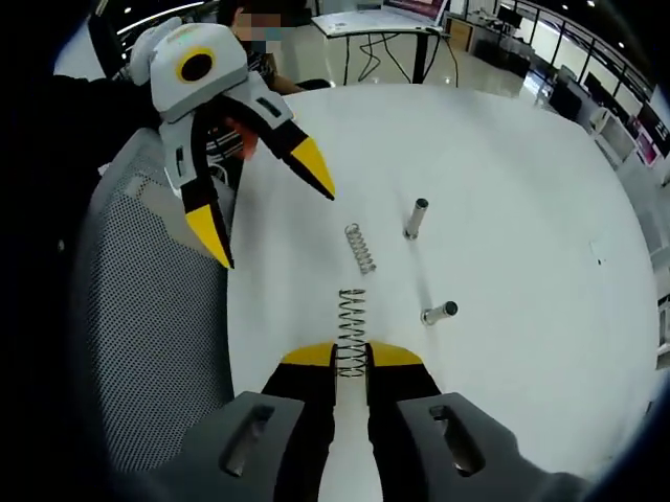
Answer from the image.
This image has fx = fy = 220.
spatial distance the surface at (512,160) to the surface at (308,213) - 36.1 cm
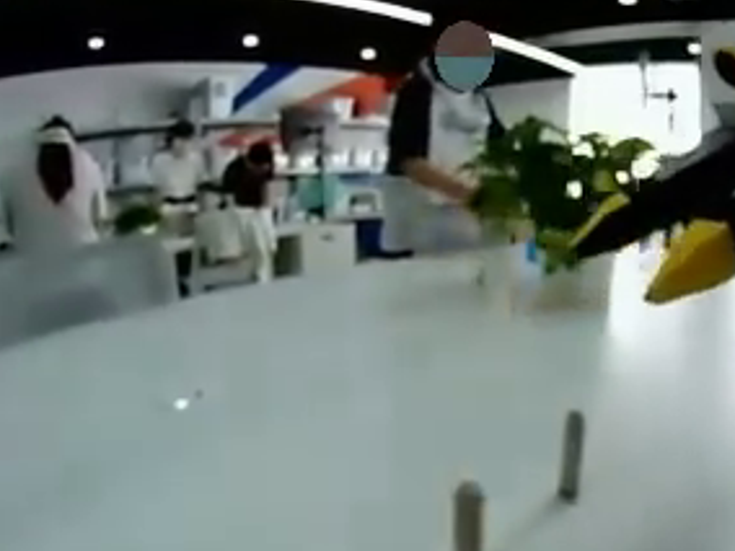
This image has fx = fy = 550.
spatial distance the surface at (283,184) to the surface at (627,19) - 331.6 cm
